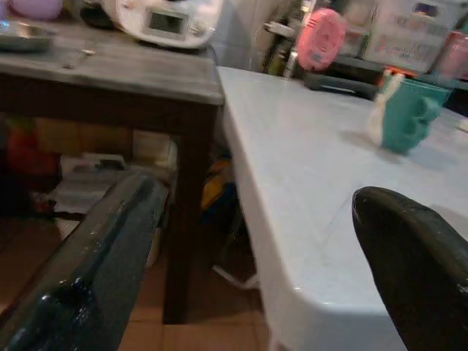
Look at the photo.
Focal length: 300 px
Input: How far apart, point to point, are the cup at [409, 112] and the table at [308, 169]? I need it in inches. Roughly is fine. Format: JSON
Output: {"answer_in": 7}
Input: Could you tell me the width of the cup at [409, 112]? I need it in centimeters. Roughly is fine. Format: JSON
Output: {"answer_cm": 8}
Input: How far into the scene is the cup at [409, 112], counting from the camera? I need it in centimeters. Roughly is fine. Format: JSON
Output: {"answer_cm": 38}
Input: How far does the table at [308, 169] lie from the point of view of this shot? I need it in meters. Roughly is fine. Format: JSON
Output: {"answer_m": 0.33}
